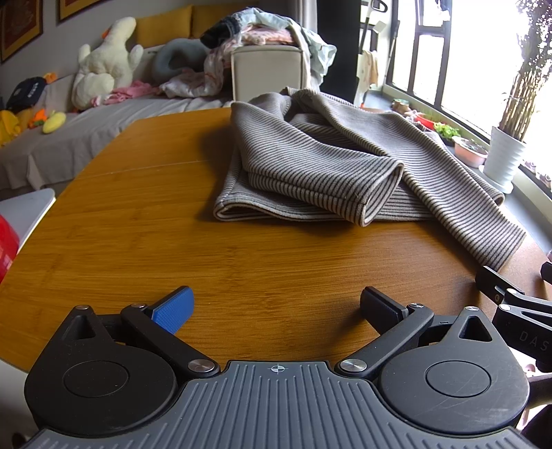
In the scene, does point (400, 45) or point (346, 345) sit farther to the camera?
point (400, 45)

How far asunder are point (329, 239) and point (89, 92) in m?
1.605

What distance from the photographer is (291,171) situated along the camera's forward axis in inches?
8.51

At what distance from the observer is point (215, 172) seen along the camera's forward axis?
0.899 feet

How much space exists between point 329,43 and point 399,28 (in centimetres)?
295.4

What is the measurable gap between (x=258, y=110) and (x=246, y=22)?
64.7 centimetres

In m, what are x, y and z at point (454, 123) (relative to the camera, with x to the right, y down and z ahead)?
(1.750, -1.019, 1.924)

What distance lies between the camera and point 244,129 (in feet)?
0.905

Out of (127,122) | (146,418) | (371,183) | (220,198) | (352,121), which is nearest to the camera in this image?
(146,418)

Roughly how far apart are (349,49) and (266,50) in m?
0.683

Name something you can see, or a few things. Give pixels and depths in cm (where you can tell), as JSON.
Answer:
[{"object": "wooden table", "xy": [138, 221], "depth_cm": 21.1}, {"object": "grey striped knit garment", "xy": [321, 165], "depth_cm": 22.3}, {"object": "sofa", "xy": [51, 141]}]

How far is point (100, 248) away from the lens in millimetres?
182

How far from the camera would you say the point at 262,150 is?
0.803 ft

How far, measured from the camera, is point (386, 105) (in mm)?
2801

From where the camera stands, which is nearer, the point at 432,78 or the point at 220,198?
the point at 220,198

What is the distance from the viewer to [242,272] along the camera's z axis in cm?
16.9

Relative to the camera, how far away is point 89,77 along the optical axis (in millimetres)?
1016

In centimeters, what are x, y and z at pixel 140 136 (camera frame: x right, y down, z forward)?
(-23.8, -16.0, 38.8)
